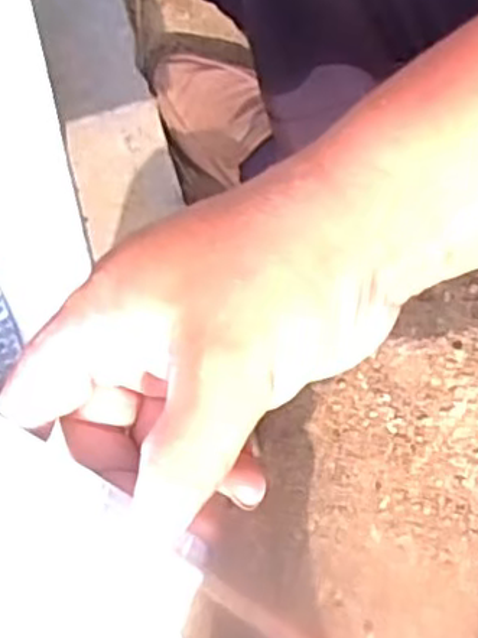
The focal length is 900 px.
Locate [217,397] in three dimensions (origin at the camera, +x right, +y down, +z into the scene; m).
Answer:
(-0.006, 0.022, 0.250)

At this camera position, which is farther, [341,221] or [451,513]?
[451,513]

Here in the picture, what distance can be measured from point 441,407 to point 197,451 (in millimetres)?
505

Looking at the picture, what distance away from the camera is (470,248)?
0.278 m

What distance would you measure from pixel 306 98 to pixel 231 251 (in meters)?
0.235

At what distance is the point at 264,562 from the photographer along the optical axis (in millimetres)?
699

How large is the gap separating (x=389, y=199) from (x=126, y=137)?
1.686 feet

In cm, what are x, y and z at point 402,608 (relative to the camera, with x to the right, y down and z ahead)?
(12.5, 22.4, 69.2)

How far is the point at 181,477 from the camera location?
0.264 m

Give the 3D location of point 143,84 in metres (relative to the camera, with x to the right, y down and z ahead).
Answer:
(-0.081, -0.197, 0.765)

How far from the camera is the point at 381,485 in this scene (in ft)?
2.344

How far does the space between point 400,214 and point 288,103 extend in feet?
0.748

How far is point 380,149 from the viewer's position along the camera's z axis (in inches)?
10.14

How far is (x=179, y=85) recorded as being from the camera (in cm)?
75.5

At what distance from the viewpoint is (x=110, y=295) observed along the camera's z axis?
271mm

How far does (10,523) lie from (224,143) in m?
0.455

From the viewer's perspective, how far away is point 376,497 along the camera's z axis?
0.712 m

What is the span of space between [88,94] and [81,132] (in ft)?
0.122

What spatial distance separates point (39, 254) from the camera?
38.3cm
